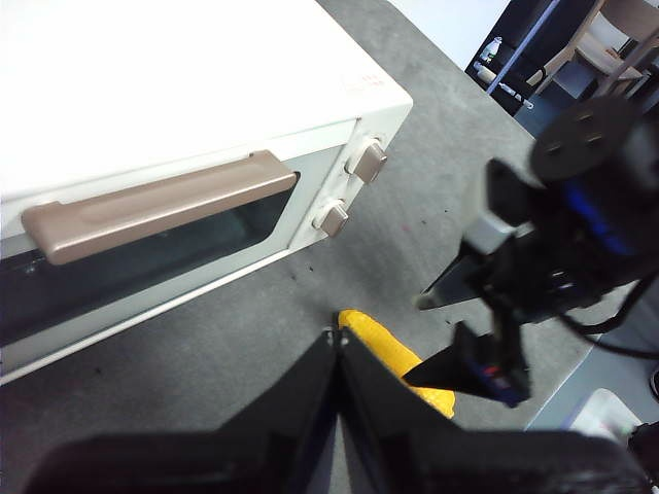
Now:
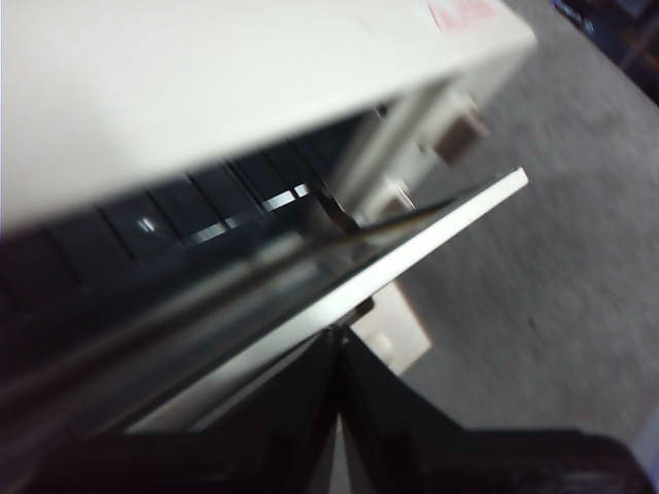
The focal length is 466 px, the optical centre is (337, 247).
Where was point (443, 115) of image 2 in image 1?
[356, 150]
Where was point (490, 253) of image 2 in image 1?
[412, 266]
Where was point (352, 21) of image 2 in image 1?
[294, 85]
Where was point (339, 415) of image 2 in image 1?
on the gripper
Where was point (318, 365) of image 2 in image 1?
on the gripper
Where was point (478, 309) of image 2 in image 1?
[400, 304]
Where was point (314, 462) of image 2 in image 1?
on the gripper
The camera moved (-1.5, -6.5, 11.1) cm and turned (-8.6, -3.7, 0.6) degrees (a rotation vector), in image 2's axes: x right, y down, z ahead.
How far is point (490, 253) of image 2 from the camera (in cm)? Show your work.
Same point in image 1: (412, 266)
Lens distortion: small
With the camera's turn undone = (412, 266) rotated by (8.6, 3.7, -0.6) degrees = (444, 195)
Disparity in y = 195 - 253 = -58 px
Pixels from centre = 195 - 247 = -52 px
Depth = (focal length * move down - pixels from centre * move ahead) / disparity = (466 * (-6.5) - (-52) * 11.1) / (-58) = (-3029 - (-577.2)) / (-58) = -2451.8 / (-58) = 42.3 cm
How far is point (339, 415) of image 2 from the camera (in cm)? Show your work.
Same point in image 1: it moves with the camera, so can't triangulate
Depth ~ 11.9 cm
